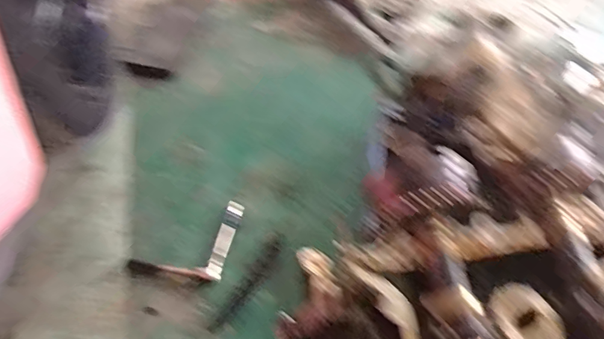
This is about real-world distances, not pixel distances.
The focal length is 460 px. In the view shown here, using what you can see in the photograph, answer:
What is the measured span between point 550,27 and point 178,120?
1071 millimetres

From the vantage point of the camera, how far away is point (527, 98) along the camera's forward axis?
884 mm

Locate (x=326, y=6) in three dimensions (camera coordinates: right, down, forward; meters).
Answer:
(0.070, -0.457, 1.305)

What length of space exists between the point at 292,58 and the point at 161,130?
388mm

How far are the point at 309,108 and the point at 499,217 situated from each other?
3.184 ft

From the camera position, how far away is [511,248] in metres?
0.357

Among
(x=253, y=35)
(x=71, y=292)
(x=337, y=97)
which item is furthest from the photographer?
(x=337, y=97)

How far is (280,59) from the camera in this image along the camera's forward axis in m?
1.226

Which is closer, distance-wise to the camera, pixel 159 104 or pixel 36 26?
pixel 36 26

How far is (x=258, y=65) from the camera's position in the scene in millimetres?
1216

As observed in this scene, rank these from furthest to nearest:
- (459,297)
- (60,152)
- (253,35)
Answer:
(253,35) > (60,152) > (459,297)

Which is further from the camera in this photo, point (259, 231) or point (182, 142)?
point (182, 142)

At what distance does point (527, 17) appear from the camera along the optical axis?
4.431ft

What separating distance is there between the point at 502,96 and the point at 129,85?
848 millimetres

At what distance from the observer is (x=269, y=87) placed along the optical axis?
1253 mm

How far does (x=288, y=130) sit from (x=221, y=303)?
0.560 meters

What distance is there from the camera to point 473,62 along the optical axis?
0.964 m

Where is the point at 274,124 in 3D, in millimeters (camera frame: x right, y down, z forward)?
(-78, -125, 1296)

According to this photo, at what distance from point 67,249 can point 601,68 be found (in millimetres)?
1300

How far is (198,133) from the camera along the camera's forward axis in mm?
1229

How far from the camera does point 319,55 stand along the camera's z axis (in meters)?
1.256

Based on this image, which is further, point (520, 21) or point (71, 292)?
point (520, 21)

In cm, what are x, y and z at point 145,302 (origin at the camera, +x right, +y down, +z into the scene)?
(-31.1, 26.4, 92.6)
